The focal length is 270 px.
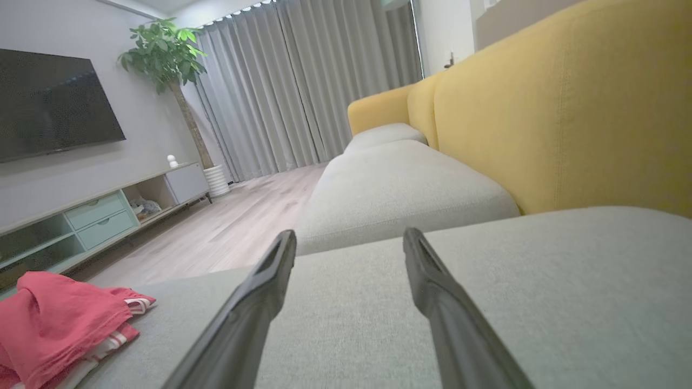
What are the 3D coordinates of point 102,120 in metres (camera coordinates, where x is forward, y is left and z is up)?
(2.232, 2.120, 0.827)

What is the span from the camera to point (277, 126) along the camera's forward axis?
12.225 feet

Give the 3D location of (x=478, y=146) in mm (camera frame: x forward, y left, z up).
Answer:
(865, -431, 228)

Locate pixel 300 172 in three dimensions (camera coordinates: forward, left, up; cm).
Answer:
(350.1, 60.6, 56.9)

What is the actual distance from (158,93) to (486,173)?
3.59 meters

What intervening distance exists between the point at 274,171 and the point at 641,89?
3.90 m

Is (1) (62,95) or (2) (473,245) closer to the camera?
(2) (473,245)

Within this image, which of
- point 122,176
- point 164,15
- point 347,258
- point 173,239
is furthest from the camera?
point 164,15

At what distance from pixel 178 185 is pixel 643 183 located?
306.5cm

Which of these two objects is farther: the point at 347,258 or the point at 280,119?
the point at 280,119

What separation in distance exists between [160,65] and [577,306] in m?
3.72

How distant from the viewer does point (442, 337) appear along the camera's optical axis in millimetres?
70

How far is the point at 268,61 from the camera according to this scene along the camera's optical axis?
343.9 centimetres

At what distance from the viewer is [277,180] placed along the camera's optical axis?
11.073 ft

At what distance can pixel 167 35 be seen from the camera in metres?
2.71

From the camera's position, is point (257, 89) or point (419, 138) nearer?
point (419, 138)

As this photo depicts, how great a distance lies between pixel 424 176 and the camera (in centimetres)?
75.4

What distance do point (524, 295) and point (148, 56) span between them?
12.130 feet

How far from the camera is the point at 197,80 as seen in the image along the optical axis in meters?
3.60

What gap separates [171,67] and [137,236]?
186.0cm

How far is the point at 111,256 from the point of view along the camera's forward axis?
2098mm

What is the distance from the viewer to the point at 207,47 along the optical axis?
3.45 metres

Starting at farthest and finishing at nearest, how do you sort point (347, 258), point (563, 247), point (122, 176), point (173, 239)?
point (122, 176)
point (173, 239)
point (347, 258)
point (563, 247)
